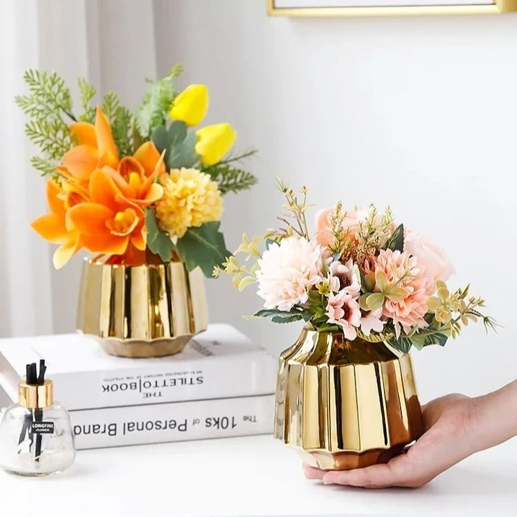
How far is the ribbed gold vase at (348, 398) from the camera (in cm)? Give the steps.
Endpoints: (275, 401), (419, 401)
Actual size ~ 13.2 cm
Apparent size = 419 - 275 = 144 px
Focal length ~ 1880 px
Distance = focal length * actual size / apparent size = 1880 * 13.2 / 144 = 172.3 cm
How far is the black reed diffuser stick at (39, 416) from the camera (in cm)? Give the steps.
Endpoints: (42, 359), (36, 461)
Actual size ~ 9.7 cm
Apparent size = sqrt((42 - 36)**2 + (461 - 359)**2) = 102 px
Distance = focal length * actual size / apparent size = 1880 * 9.7 / 102 = 178.8 cm
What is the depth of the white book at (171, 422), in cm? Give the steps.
Endpoints: (73, 431), (272, 414)
Actual size ~ 20.2 cm
Apparent size = sqrt((272 - 73)**2 + (431 - 414)**2) = 200 px
Distance = focal length * actual size / apparent size = 1880 * 20.2 / 200 = 189.9 cm
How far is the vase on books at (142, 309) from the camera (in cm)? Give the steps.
Endpoints: (77, 310), (208, 310)
Actual size ~ 13.3 cm
Apparent size = 208 - 77 = 131 px
Distance = focal length * actual size / apparent size = 1880 * 13.3 / 131 = 190.9 cm
